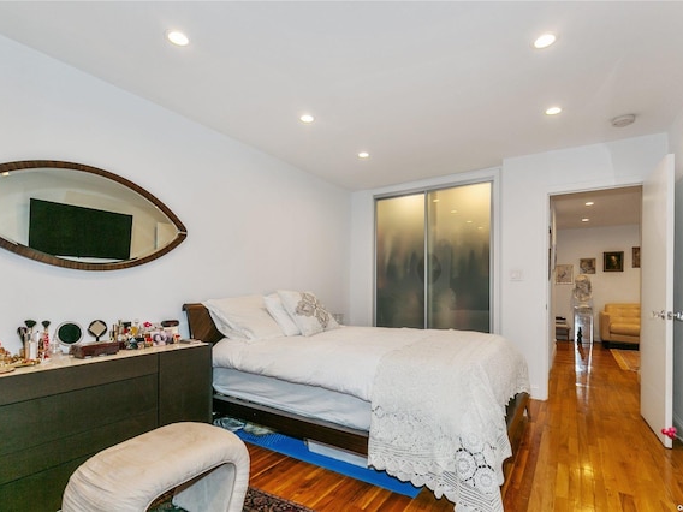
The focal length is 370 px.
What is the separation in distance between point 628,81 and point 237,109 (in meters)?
2.71

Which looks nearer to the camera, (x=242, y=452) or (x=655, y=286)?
(x=242, y=452)

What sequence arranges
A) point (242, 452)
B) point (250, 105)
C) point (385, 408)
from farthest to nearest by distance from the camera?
point (250, 105) → point (385, 408) → point (242, 452)

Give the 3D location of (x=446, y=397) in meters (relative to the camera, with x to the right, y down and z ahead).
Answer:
(0.53, 0.72, 1.86)

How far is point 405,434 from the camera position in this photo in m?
1.93

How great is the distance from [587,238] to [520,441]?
6988mm

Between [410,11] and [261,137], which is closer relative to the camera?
[410,11]

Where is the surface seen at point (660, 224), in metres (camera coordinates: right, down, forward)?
(2.42, -0.24, 2.82)

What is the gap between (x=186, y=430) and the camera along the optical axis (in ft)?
5.52

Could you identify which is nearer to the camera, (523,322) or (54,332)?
(54,332)

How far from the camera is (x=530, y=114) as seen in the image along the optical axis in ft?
9.46

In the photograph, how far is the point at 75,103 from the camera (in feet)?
7.57

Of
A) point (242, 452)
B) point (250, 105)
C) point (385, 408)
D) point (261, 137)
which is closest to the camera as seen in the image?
point (242, 452)

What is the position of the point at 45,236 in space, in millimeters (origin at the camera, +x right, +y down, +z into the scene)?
(-1762, -118, 2142)

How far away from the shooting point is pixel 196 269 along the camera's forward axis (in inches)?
120

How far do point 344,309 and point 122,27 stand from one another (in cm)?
397

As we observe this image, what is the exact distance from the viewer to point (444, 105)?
2.73 m

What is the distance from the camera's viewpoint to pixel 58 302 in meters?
2.19

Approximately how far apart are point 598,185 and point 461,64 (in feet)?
7.07

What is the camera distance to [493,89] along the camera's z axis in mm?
2508

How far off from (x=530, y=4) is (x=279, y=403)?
8.73ft

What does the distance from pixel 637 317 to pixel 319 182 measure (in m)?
6.56

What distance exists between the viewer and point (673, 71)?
231 cm
